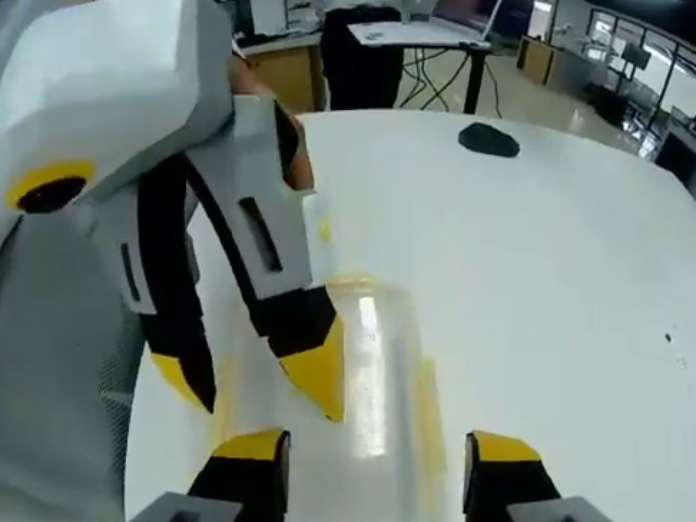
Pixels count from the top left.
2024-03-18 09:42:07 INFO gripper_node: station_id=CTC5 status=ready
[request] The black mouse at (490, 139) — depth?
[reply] 41.5 cm
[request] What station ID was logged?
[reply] CTC5
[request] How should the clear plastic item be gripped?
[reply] Close the jaws gently on its sides so it isn't crushed or bent.
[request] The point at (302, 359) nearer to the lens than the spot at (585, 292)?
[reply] yes
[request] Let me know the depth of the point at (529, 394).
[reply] 19.5 cm
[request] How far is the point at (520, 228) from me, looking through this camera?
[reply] 31.3 cm
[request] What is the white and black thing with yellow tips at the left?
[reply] It is another robot gripper.
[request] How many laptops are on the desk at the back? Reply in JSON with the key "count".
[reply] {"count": 1}
